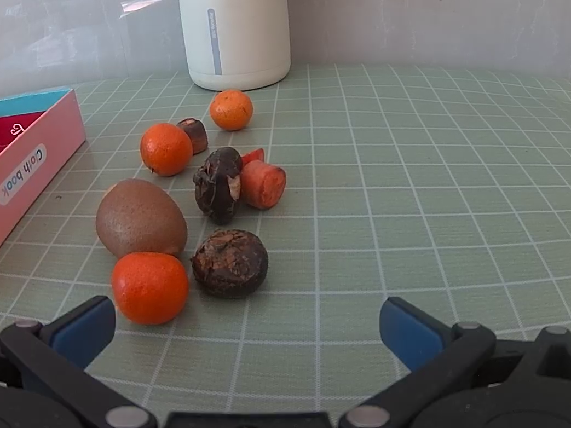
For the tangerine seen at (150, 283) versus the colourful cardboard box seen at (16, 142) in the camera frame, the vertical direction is down.
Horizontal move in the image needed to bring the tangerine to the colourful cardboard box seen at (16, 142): left.
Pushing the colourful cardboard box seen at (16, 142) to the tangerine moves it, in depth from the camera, closer
